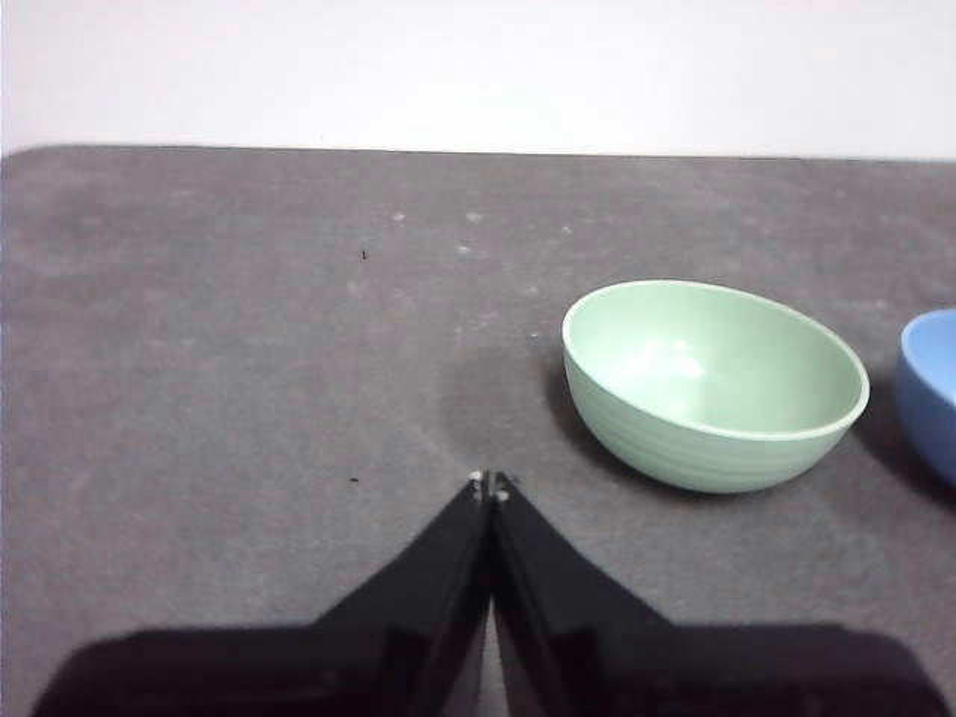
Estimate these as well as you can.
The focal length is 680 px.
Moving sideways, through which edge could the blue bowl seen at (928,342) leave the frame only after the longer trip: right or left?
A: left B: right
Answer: A
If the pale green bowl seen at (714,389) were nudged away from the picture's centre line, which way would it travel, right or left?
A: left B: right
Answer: B
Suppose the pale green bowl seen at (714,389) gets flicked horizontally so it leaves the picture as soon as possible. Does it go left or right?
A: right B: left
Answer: A
